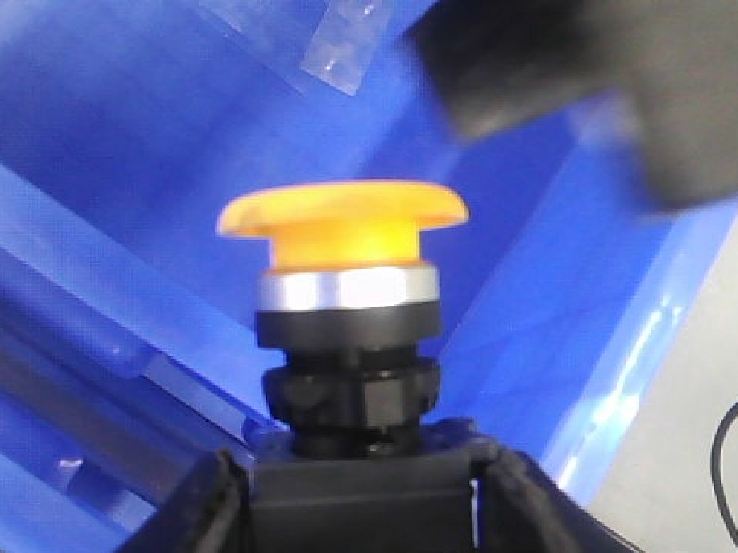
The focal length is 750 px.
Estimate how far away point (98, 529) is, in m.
0.166
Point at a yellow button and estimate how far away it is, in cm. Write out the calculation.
Location: (349, 225)
Endpoints: (339, 182), (346, 267)
Size in the image = sqrt((346 - 339)^2 + (267 - 182)^2) = 85 px
Actual size: about 1.2 cm
Distance = focal length * actual size / size in the image = 750 * 1.2 / 85 = 10.6 cm
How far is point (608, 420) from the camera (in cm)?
19.3
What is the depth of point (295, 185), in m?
0.361
